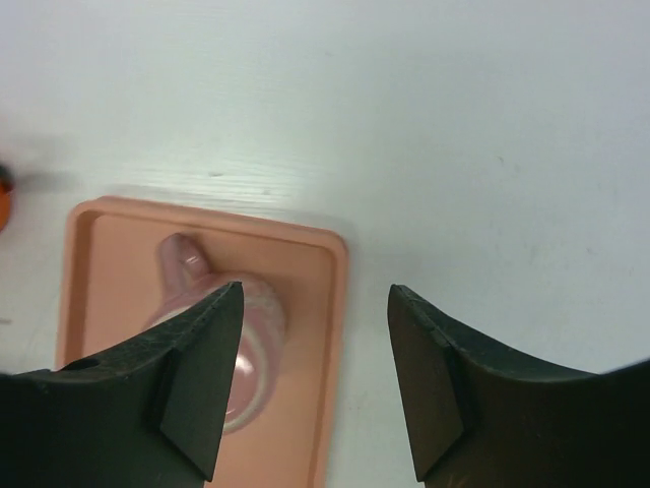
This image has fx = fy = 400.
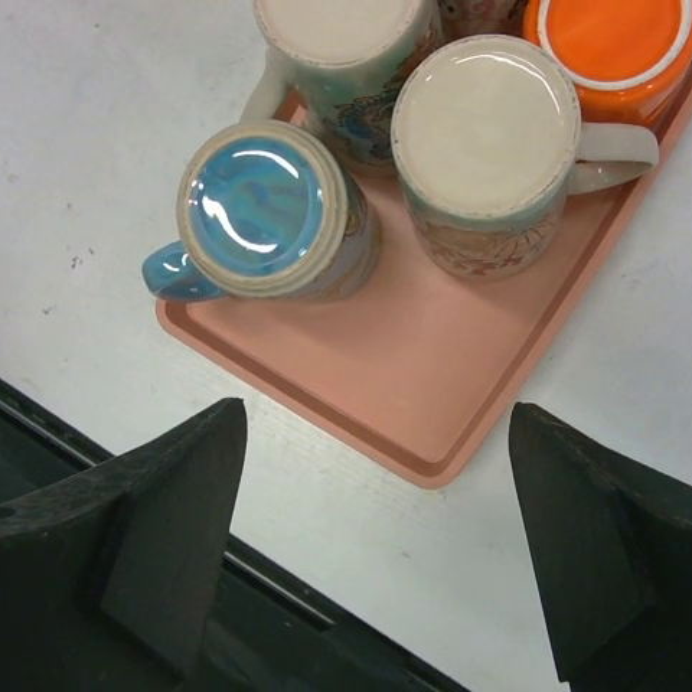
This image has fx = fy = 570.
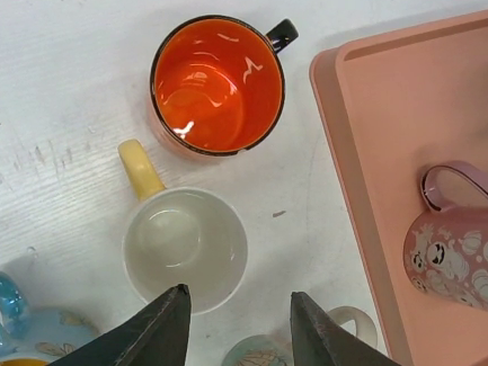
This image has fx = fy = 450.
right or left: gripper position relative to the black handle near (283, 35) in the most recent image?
left
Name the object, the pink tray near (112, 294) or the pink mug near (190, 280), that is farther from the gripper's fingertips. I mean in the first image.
the pink tray
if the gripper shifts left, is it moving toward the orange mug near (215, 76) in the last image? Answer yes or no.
yes
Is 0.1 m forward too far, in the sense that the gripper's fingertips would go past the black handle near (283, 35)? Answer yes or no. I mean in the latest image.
no
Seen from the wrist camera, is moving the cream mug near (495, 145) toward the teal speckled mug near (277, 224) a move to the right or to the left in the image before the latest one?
left
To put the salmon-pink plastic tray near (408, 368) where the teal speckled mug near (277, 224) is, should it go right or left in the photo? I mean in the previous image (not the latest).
left
